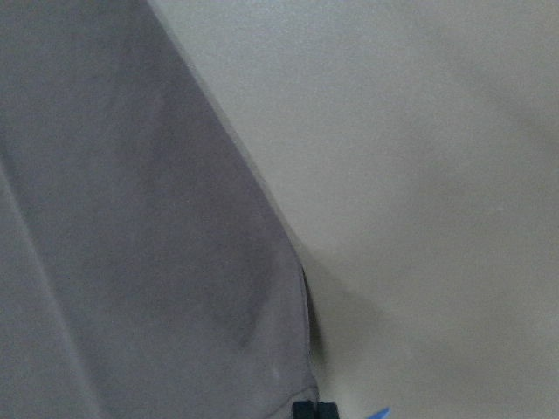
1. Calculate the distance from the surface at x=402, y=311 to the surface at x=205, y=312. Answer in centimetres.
10
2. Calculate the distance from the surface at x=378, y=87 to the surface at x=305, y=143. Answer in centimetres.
4
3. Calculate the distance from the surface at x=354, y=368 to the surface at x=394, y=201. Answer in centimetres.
8
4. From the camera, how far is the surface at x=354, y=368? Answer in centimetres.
19
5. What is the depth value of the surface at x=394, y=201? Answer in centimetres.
18
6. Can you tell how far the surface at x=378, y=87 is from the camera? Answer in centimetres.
19
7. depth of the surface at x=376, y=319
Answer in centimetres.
19
